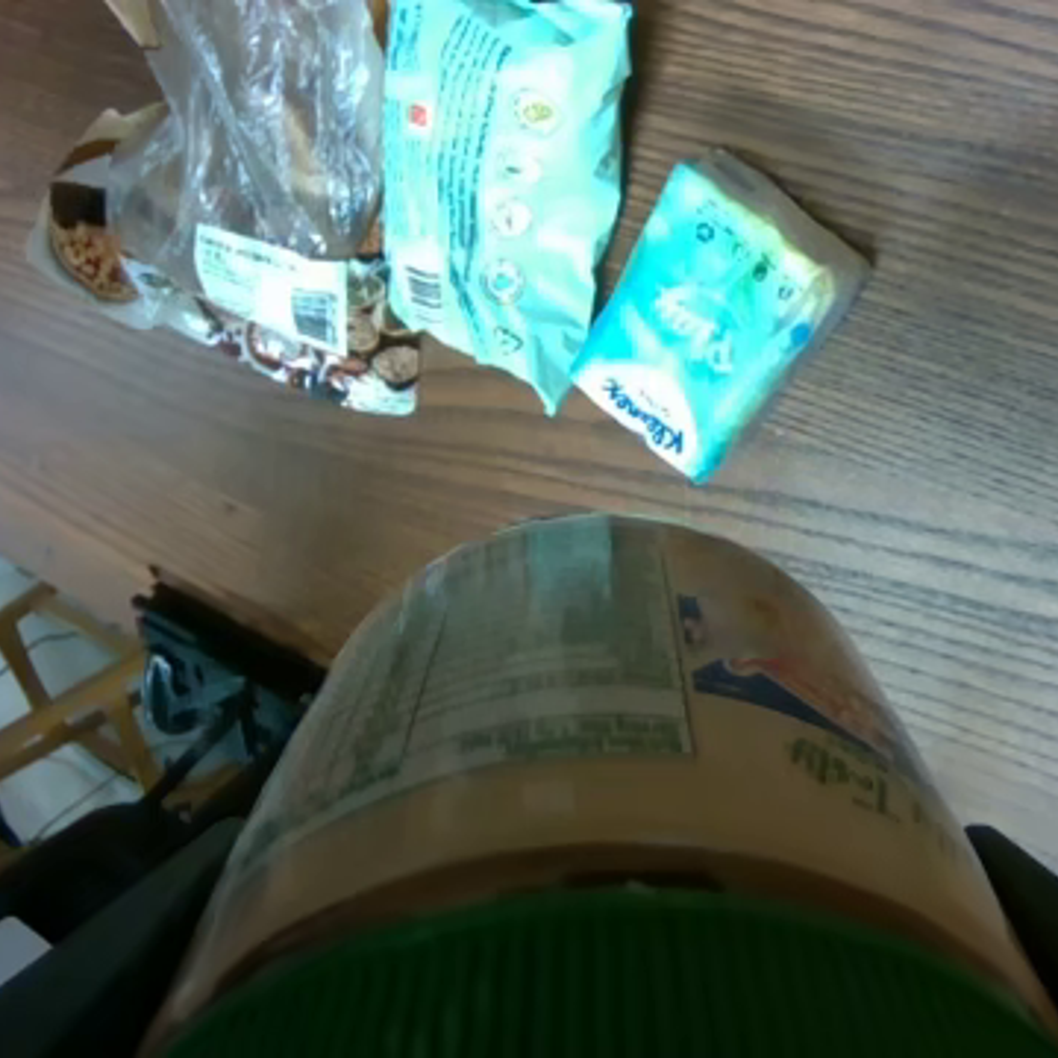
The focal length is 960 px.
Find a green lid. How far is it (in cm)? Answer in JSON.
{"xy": [583, 971], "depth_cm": 5.4}
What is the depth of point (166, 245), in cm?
30.9
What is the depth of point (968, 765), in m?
0.304
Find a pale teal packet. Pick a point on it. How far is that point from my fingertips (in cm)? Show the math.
Where the fingertips would meet: at (627, 875), depth ≈ 9.5 cm
Pale teal packet: at (733, 295), depth ≈ 23.8 cm
Forward = object depth - fingertip depth = 23.8 - 9.5 = 14.3 cm
Right of the fingertips ≈ 2.6 cm
Down from the fingertips ≈ -9.2 cm
Straight-line distance = √(forward² + right² + down²) = √(14.3² + 2.6² + (-9.2)²) = 17.2 cm
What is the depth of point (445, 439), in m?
0.353
